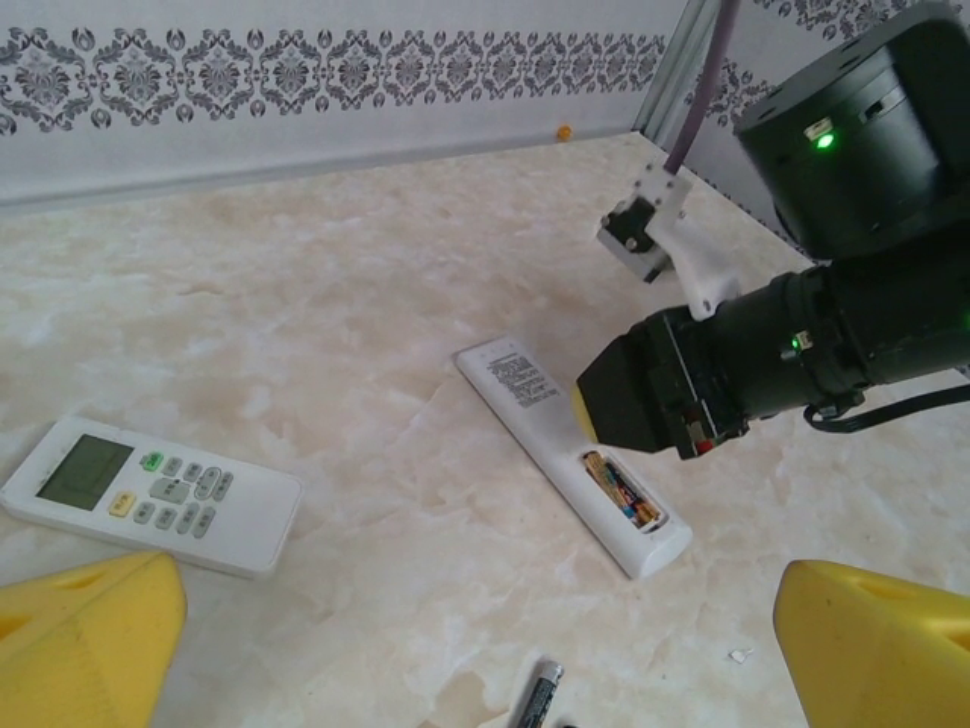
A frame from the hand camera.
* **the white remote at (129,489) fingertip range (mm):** 260
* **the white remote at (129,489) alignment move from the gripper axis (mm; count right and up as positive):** -171, -108
